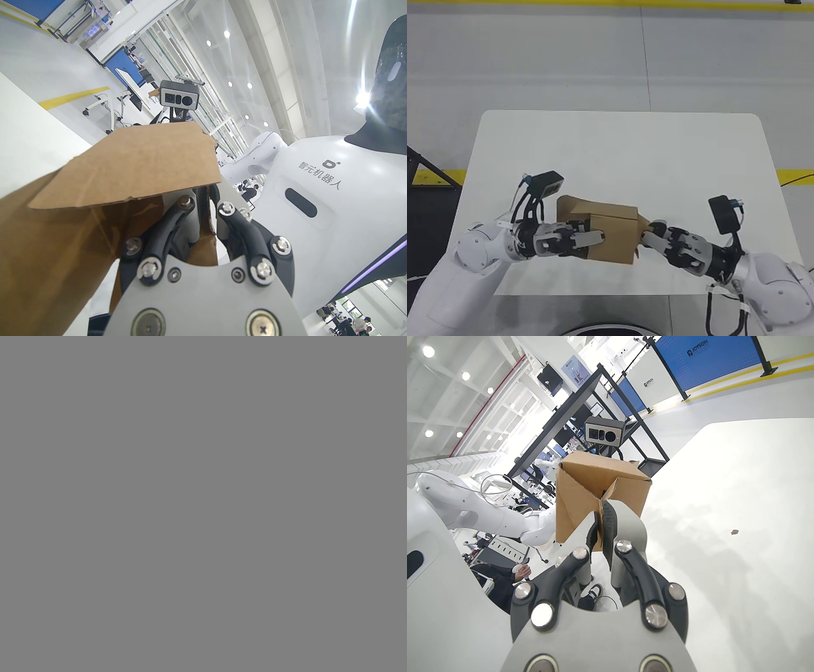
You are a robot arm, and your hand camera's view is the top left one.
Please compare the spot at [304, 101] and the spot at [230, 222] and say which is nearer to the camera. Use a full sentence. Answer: Of the spot at [304, 101] and the spot at [230, 222], the lower depth value goes to the spot at [230, 222].
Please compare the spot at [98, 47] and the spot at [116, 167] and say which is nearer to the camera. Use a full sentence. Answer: Of the spot at [98, 47] and the spot at [116, 167], the lower depth value goes to the spot at [116, 167].
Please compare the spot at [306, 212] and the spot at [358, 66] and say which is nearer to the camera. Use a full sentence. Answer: Of the spot at [306, 212] and the spot at [358, 66], the lower depth value goes to the spot at [306, 212].
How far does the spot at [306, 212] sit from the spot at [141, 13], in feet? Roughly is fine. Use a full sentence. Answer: The actual distance between the spot at [141, 13] and the spot at [306, 212] is close to 20 ft.
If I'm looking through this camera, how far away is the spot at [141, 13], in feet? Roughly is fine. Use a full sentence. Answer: The distance between the lens and the spot at [141, 13] is 13 ft.
